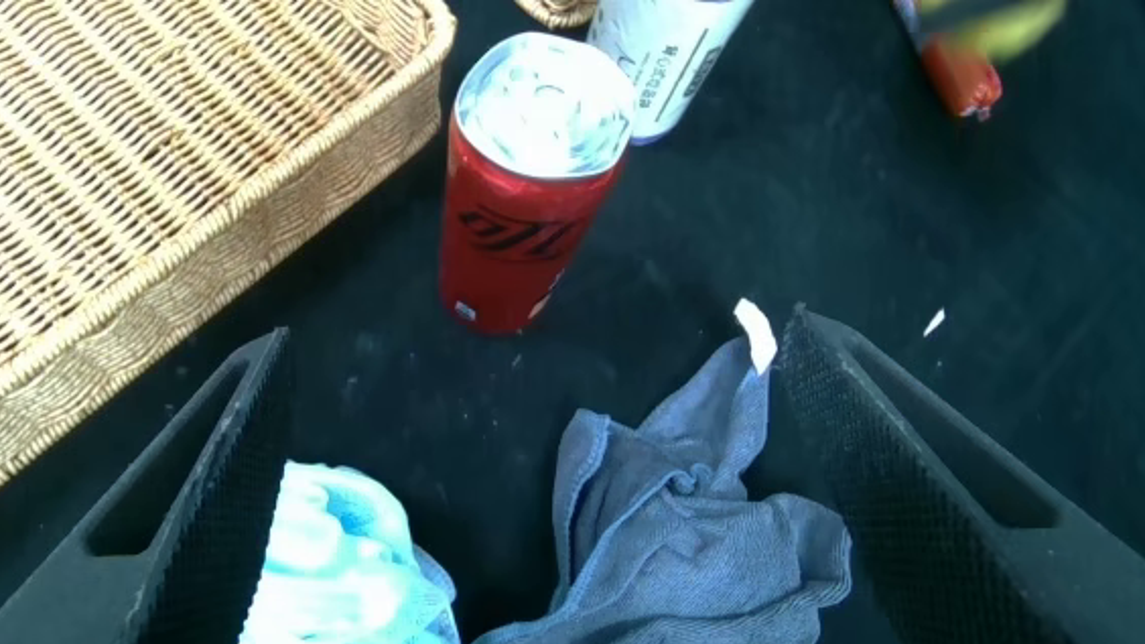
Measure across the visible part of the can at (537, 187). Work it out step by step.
Real span ≈ 5.0 cm
Opposite edges: (447, 161), (599, 206)
Apparent span = √((599 - 447)² + (206 - 161)²) = 159 px
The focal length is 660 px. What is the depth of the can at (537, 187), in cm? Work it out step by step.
Distance from the camera = focal length · real span / apparent span = 660 · 5.0 / 159 = 20.8 cm
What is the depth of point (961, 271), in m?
0.371
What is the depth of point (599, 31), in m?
0.320
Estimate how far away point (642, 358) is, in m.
0.332
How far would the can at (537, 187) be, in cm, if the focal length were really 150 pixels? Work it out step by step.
Distance from the camera = focal length · real span / apparent span = 150 · 5.0 / 159 = 4.7 cm
